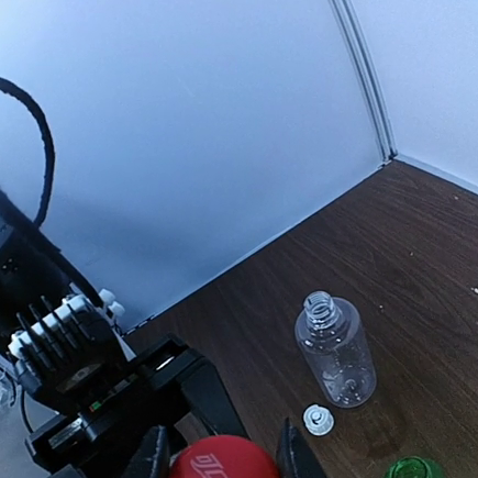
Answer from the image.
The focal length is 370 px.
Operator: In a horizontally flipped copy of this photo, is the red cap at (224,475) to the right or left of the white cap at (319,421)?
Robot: Right
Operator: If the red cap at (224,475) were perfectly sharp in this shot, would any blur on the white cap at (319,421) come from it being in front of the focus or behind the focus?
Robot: Behind the focus
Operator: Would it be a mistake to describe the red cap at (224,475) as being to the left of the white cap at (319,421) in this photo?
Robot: No
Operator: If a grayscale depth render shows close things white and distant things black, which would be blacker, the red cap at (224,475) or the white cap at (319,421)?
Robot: The white cap
